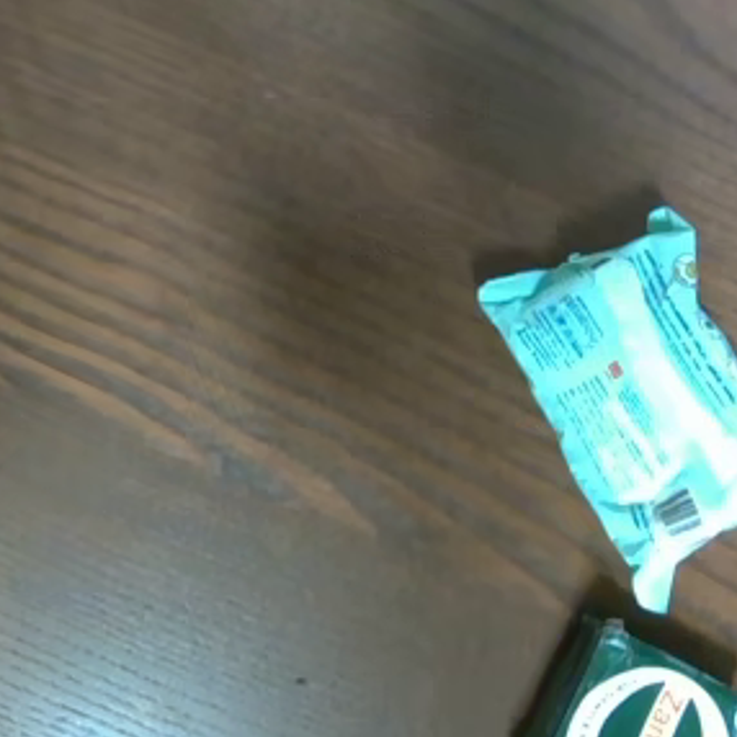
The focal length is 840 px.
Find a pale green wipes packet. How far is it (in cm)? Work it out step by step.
Pixel: (686, 457)
Edges: (586, 256), (730, 527)
Size in pixels = √((730 − 586)² + (527 − 256)²) = 307 px
Physical size ≈ 10.0 cm
Distance from the camera = focal length × physical size ÷ size in pixels = 840 × 10.0 ÷ 307 = 27.4 cm
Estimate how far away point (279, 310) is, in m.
0.302
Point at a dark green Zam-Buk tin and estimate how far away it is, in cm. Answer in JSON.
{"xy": [640, 730], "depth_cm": 26.9}
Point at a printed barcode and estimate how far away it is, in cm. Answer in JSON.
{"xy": [679, 514], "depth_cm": 27.2}
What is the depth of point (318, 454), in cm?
29.6
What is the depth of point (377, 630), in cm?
28.9
